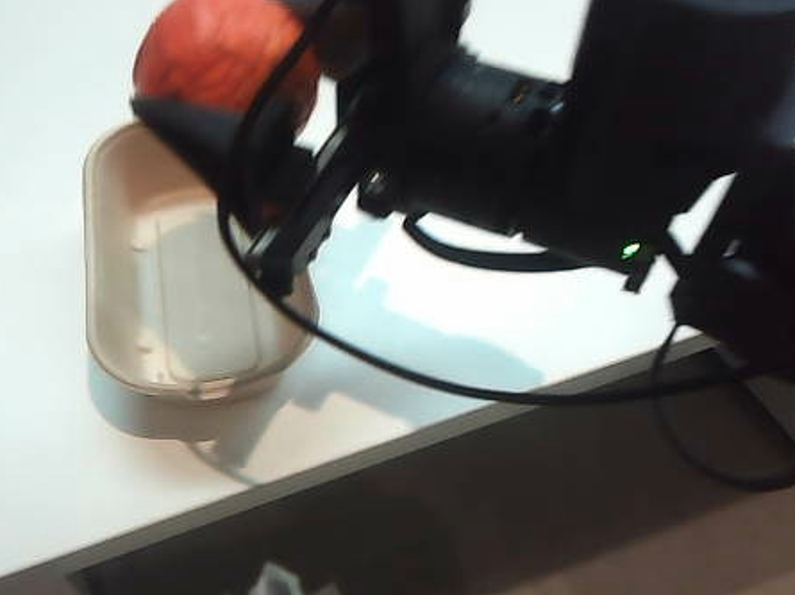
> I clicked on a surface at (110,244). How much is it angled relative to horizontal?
76 deg.
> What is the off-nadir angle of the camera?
36 deg.
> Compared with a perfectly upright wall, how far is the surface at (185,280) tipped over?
89 deg.
